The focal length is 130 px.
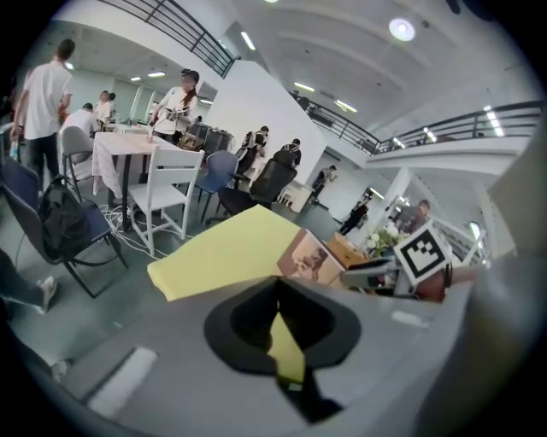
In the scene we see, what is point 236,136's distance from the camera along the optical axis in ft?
10.701

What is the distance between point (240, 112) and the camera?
301.5 centimetres

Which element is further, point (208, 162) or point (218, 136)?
point (218, 136)

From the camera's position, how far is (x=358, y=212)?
3675mm

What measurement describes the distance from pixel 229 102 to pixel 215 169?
3.118 m

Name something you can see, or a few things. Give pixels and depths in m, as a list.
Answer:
- standing book (308, 259): 0.315 m

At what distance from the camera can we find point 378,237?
1.644 ft

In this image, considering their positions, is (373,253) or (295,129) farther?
(295,129)

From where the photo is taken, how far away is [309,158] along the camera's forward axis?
3228 millimetres

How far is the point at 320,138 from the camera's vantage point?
3.045 metres

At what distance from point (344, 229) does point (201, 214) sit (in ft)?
13.407

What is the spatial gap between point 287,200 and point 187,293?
11.112 ft

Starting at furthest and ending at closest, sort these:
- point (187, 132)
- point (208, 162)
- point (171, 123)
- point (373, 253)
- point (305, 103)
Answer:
point (305, 103) > point (187, 132) > point (208, 162) > point (171, 123) > point (373, 253)

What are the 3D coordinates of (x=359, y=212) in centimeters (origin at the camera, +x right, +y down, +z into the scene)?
(268.4, -1.8, 366.3)

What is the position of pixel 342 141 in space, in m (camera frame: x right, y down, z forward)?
(2.450, -2.607, 4.017)

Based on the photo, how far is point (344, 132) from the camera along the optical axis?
4100 millimetres

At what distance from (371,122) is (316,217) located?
468.1cm

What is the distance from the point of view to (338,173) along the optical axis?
16.629 ft
